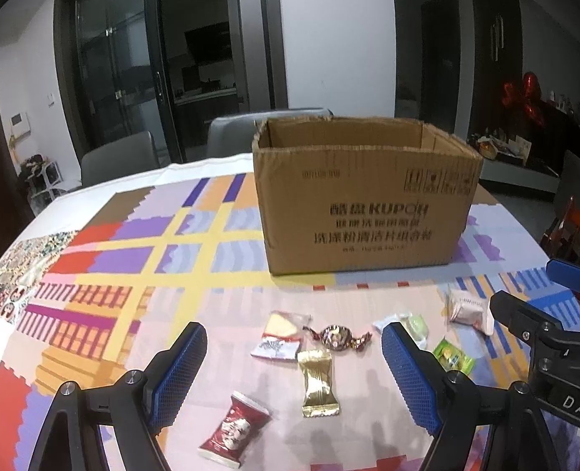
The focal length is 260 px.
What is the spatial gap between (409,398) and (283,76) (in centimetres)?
141.1

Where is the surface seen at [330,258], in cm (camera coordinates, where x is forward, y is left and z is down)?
(27.9, -4.5, 2.5)

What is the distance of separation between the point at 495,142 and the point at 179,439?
8.743 feet

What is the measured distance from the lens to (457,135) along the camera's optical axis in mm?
2125

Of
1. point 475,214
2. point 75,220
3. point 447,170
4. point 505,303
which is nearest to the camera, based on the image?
point 505,303

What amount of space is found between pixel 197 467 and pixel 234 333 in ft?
0.458

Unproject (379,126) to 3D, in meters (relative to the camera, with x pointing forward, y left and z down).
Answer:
(0.320, -0.123, -0.155)

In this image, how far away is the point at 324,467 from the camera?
0.131 m

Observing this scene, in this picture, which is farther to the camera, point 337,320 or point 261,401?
point 337,320

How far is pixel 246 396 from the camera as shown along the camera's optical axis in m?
0.185

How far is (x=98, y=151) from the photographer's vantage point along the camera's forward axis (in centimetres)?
73.8

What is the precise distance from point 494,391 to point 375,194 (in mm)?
196

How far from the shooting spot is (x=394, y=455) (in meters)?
0.130

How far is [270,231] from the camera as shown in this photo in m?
0.257

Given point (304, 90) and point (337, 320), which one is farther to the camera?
point (304, 90)

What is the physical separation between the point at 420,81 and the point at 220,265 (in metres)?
3.688

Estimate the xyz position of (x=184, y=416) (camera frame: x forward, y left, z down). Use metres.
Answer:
(0.168, 0.094, 0.155)

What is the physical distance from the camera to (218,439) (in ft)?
0.460

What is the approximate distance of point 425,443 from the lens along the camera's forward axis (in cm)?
13.2

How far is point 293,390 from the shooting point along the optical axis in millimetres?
189

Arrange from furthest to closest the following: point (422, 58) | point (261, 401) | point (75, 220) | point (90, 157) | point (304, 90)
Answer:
point (422, 58) → point (304, 90) → point (90, 157) → point (75, 220) → point (261, 401)

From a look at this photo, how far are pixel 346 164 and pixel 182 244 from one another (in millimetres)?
275

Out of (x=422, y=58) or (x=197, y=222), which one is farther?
(x=422, y=58)
